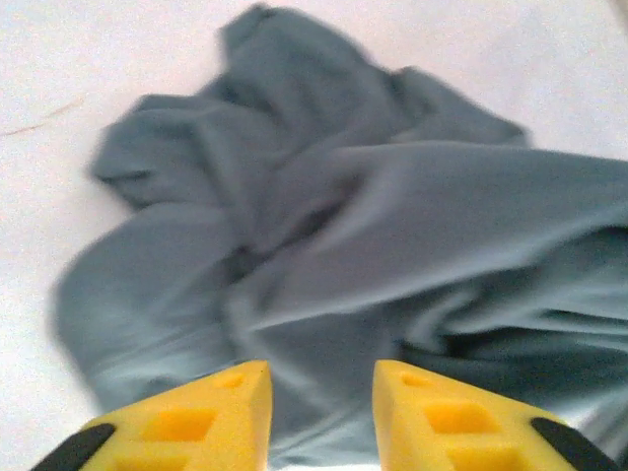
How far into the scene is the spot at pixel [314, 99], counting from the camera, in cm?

29.1 centimetres.

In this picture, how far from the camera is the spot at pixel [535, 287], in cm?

15.2 centimetres.

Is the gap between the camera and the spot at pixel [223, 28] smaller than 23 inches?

Yes.

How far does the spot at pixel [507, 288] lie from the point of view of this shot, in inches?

6.3 inches.

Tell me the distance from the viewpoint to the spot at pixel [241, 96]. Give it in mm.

296 millimetres.

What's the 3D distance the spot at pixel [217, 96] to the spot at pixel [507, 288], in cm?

23.6 centimetres.

